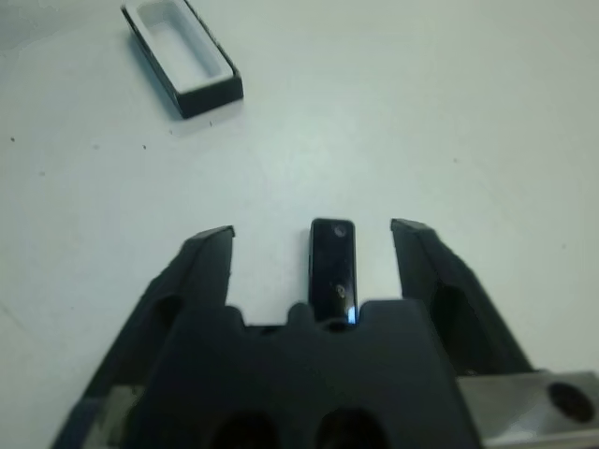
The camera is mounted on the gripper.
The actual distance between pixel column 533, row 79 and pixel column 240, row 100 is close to 278 mm.
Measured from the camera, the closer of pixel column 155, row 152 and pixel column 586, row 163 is pixel column 155, row 152.
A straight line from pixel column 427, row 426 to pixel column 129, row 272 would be 175 mm long.
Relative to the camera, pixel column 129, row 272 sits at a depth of 165 mm.
